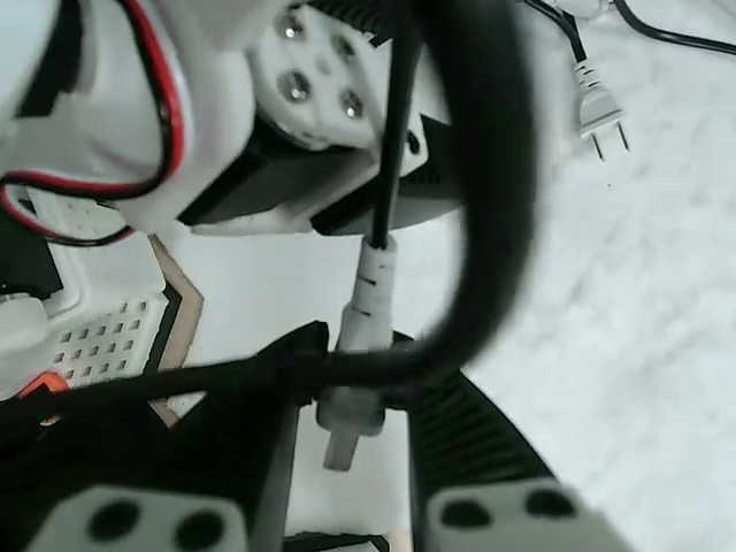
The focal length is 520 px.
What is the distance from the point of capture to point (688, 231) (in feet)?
0.896

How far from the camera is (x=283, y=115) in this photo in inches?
3.94

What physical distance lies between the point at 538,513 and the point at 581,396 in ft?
0.725

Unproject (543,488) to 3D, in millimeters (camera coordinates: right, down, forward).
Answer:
(28, 34, 80)

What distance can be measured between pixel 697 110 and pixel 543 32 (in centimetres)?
9.0

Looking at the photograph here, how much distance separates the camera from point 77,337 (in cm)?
24.7

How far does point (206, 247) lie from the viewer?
0.284 meters

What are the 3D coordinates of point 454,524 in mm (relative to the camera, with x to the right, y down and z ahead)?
(13, 36, 73)

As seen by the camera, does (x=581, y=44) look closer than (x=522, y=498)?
No

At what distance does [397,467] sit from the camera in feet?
0.915

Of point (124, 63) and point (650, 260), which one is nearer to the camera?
point (124, 63)

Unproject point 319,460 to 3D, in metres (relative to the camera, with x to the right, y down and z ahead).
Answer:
(-0.023, 0.103, 0.281)

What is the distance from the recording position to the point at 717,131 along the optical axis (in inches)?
10.77

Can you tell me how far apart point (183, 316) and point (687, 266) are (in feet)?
0.867

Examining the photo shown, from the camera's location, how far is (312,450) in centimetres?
28.1

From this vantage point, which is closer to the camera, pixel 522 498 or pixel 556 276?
pixel 522 498

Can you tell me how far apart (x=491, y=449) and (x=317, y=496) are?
0.702 ft

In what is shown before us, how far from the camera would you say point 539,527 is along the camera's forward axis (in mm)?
72

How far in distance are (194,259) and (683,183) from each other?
26.1 centimetres

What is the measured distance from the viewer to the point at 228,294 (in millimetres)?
283

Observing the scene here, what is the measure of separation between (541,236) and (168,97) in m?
0.231
